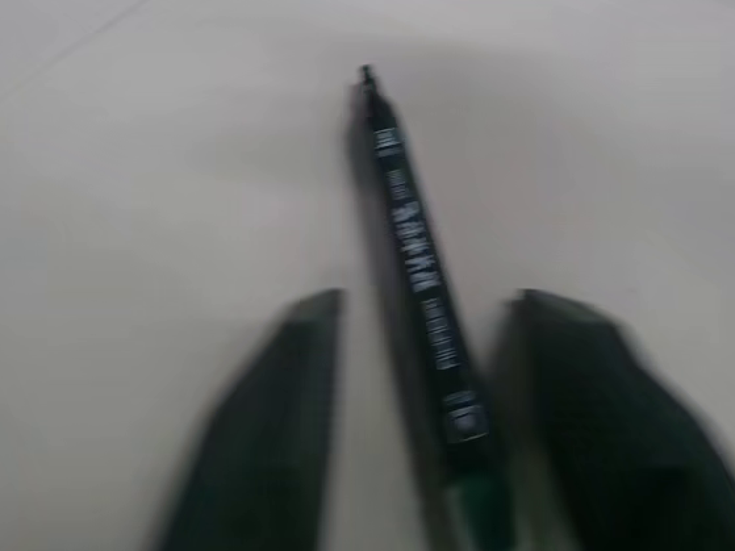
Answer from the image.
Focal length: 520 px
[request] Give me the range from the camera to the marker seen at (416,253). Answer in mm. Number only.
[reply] 100
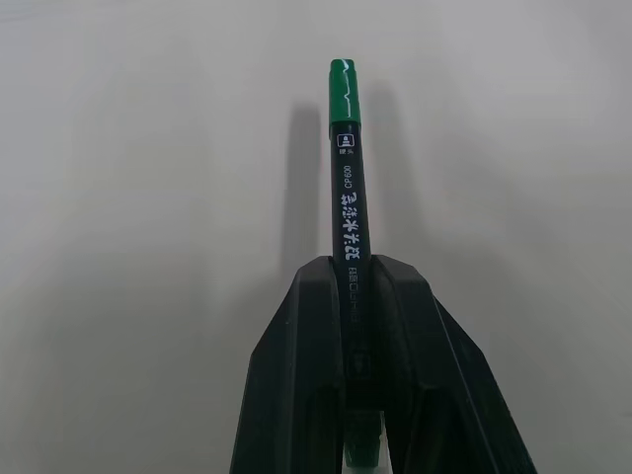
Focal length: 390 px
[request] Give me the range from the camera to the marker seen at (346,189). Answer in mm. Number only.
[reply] 100
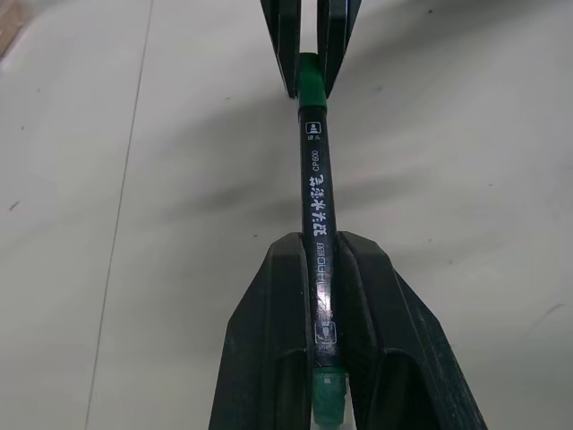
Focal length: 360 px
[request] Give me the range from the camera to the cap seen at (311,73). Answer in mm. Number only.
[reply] 123
